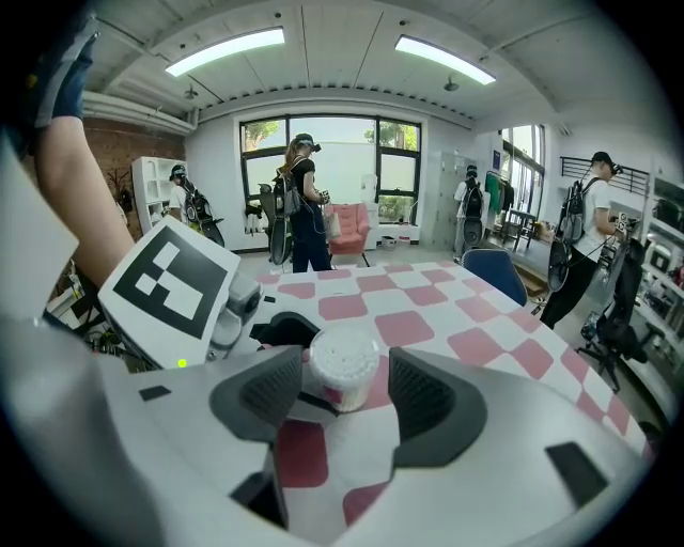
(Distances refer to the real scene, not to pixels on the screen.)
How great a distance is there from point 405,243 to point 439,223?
0.76m

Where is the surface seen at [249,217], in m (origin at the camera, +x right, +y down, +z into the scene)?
(-1.821, -1.018, 2.833)

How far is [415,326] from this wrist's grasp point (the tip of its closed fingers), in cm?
18.3

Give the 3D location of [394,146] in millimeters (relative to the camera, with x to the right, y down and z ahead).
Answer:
(1061, -2466, 2701)

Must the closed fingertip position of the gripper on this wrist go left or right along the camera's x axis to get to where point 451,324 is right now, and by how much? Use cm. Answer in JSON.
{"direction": "right", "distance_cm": 19.1}

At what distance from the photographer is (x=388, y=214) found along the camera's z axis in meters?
3.30

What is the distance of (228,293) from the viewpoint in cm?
9.2

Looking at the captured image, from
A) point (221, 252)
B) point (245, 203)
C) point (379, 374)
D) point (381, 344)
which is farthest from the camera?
point (245, 203)

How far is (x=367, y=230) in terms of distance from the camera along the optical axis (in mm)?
2070

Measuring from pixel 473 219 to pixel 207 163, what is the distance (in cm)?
484.0

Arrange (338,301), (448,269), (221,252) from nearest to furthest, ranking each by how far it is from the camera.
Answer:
(221,252) < (338,301) < (448,269)

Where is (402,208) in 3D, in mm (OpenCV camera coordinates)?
(1312, -1317, 3273)

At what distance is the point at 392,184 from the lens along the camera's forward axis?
9.970ft

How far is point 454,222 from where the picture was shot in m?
2.74

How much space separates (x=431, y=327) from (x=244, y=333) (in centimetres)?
25.4

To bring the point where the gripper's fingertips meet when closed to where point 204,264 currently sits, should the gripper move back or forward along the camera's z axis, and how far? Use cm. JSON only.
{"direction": "back", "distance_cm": 2.2}

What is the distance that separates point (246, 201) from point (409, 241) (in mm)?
3384

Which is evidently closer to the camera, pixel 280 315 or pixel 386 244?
pixel 280 315

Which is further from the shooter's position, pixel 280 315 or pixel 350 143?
pixel 350 143

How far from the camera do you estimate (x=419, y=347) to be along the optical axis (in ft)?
0.65

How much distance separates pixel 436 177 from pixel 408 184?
704 millimetres

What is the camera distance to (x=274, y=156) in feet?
8.47

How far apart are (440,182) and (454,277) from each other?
2.95m

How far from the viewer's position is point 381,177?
296.5 cm

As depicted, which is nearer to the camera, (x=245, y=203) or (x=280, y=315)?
(x=280, y=315)

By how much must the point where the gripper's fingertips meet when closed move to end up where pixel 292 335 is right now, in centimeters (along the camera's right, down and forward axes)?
(-4.6, 1.8, 5.3)

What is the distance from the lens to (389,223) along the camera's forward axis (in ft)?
10.83
